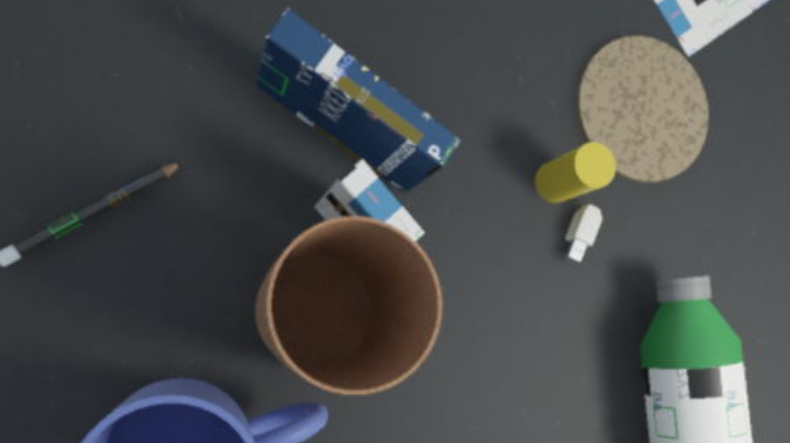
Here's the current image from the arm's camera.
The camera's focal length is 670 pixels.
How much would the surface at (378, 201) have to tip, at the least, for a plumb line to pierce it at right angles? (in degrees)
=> 0
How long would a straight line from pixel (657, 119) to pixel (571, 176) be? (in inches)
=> 4.2
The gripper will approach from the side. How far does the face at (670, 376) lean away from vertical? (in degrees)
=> 26
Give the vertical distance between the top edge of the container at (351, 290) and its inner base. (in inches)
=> 4.3
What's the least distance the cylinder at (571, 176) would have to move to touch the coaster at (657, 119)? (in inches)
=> 0.9
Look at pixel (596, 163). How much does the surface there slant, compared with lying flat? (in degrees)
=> 0
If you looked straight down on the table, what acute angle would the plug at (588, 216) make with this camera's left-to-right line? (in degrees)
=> 66
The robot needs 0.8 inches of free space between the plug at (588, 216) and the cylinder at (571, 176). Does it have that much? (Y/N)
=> N
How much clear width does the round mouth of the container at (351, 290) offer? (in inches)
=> 2.7
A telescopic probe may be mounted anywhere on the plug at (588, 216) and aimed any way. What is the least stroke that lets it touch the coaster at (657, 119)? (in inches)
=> 1.3
